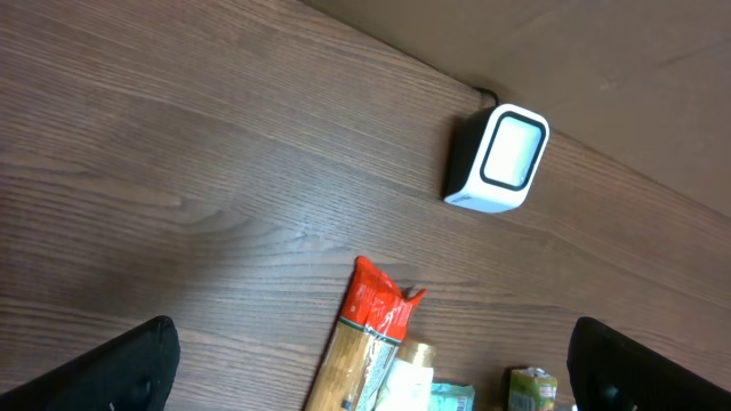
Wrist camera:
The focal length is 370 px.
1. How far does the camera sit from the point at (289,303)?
About 40.7 centimeters
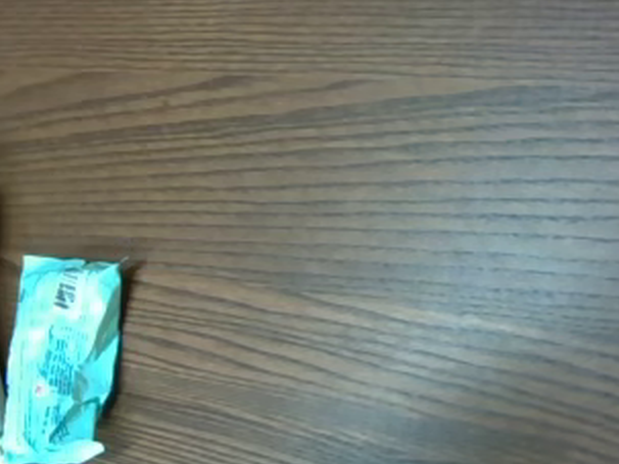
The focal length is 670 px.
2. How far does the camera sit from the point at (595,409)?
About 31.6 centimeters
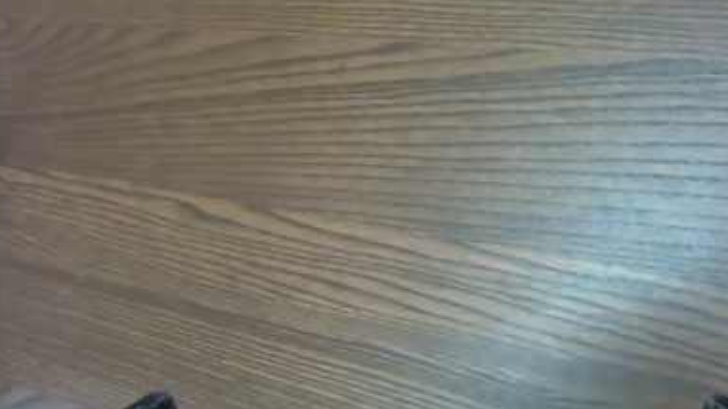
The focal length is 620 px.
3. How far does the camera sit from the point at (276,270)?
About 41.9 centimeters
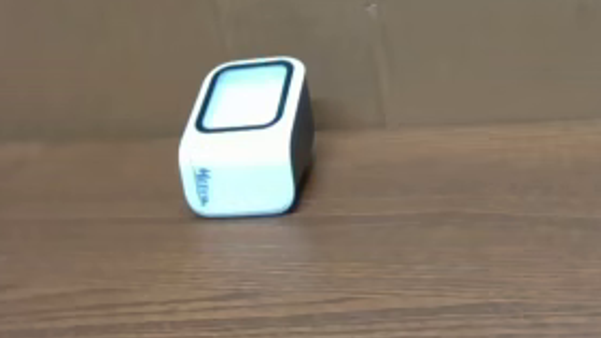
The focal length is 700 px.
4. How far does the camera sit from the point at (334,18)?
About 63.1 centimeters
